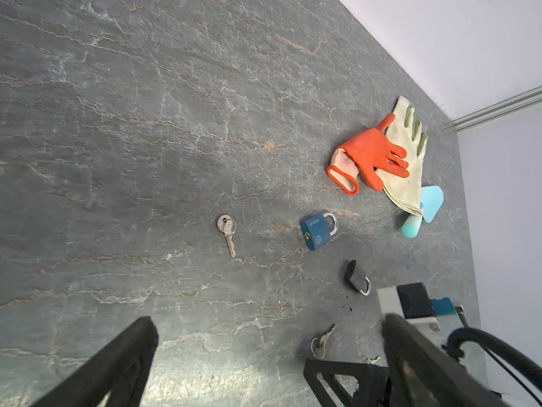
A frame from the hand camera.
Query: If the blue padlock at <315, 232> is dragged toward the silver key at <227, 232>, which side of the blue padlock at <315, 232> trails, left or right?
(A) left
(B) right
Result: B
Query: If a tool sits on the right side of the dark padlock at <353, 275> in the camera's view and pushes it sideways, will the dark padlock at <353, 275> move away from the gripper?
(A) yes
(B) no
Result: B
Query: A guess about which side of the silver key at <227, 232> the dark padlock at <353, 275> is on turned out correct. Which side was guessed, right or left?
(A) left
(B) right
Result: B
